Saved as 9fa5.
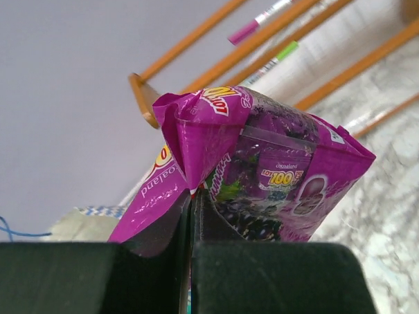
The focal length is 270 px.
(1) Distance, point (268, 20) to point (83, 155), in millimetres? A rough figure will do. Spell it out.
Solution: four hundred fifty-three millimetres
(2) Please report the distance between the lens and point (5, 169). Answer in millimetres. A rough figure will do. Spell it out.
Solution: four hundred ninety-four millimetres
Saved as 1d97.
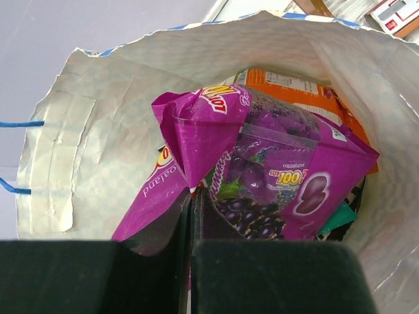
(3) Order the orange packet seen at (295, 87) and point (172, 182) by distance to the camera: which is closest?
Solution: point (172, 182)
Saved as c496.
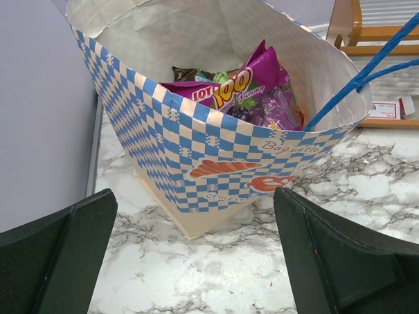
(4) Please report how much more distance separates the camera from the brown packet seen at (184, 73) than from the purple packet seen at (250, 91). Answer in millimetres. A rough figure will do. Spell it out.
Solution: one hundred seventy-six millimetres
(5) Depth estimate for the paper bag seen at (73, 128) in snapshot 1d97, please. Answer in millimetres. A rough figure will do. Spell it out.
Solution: two hundred seventy-seven millimetres
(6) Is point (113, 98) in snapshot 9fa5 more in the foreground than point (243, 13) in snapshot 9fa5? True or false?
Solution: false
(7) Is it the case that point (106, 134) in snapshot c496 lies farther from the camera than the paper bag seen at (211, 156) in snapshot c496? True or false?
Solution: true
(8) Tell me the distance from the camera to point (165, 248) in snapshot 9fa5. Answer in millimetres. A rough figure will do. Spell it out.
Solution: sixty-seven millimetres
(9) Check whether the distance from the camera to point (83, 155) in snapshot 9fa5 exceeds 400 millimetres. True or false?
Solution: true
